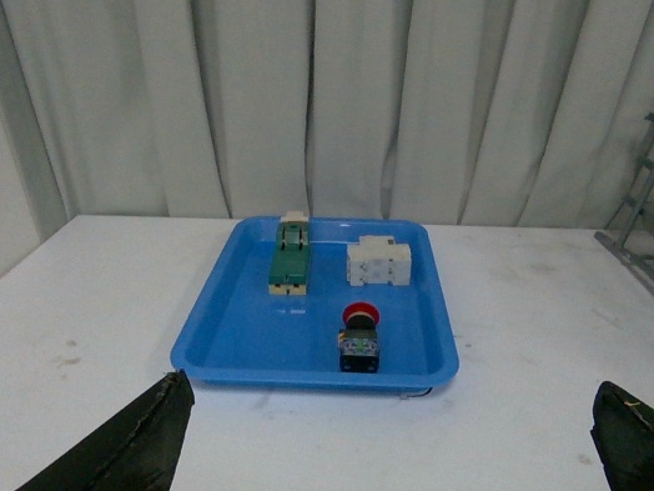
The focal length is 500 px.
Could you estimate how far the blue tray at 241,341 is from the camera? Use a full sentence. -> In camera coordinates, the blue tray at 241,341 has a depth of 0.515 m.
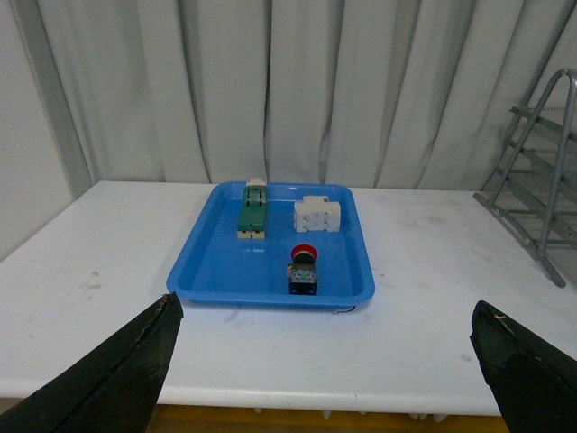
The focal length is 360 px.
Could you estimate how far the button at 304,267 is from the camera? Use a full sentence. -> In camera coordinates, the button at 304,267 has a depth of 0.479 m.
